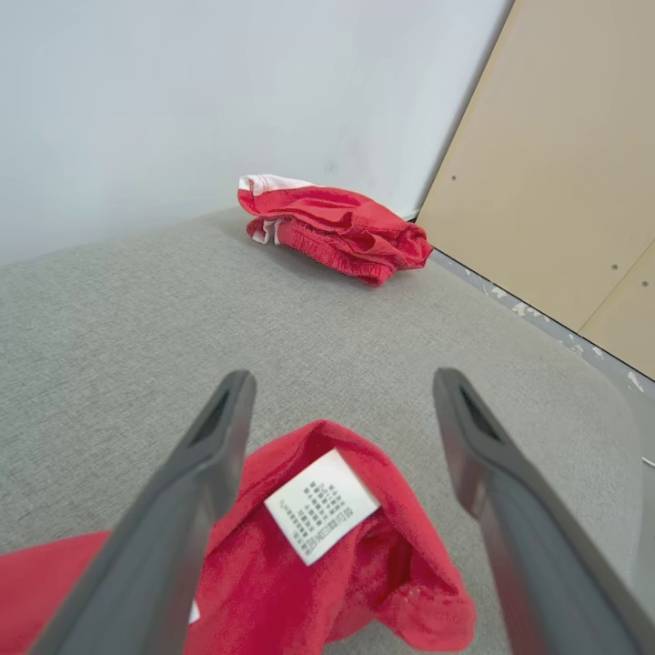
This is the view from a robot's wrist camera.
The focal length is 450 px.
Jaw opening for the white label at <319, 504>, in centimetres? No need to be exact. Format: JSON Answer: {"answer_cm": 3}
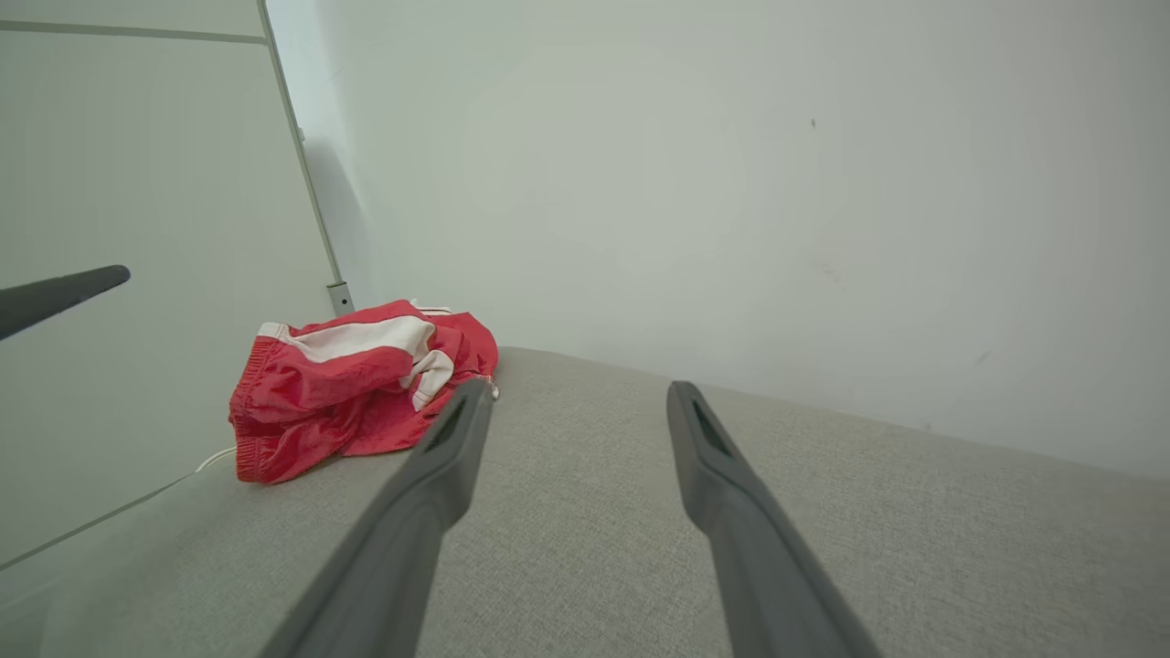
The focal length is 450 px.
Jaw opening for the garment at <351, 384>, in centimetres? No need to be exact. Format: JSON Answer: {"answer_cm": 12}
